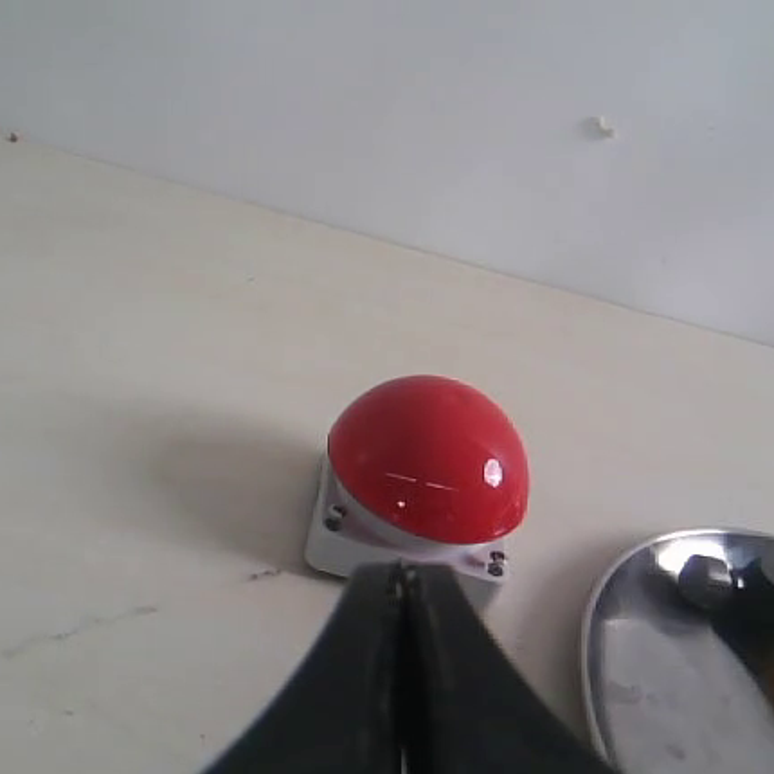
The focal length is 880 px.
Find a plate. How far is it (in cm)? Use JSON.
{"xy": [674, 702], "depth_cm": 37.0}
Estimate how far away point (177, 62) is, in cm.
60.5
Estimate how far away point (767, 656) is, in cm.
41.1
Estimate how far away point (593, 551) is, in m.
0.442
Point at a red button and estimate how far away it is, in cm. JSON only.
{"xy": [423, 454], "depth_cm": 34.9}
